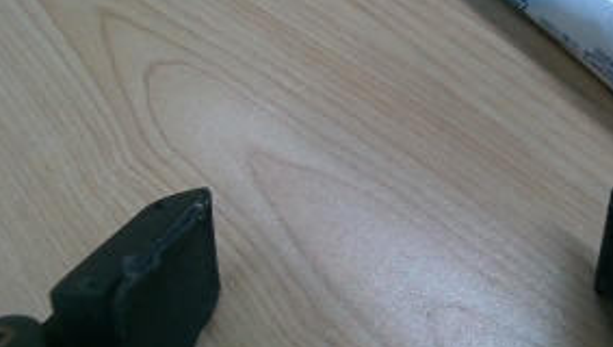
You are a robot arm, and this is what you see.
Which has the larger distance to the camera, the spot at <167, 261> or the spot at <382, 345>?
The spot at <382, 345>
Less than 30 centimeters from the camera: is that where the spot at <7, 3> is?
Yes
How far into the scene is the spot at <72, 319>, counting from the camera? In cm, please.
~6.2 centimeters
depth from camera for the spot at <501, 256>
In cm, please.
~9.9 centimeters
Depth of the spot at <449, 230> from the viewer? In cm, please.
~10.4 centimeters
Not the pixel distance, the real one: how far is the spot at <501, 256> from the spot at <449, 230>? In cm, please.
~1.3 centimeters
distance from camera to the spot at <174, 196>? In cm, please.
~8.9 centimeters
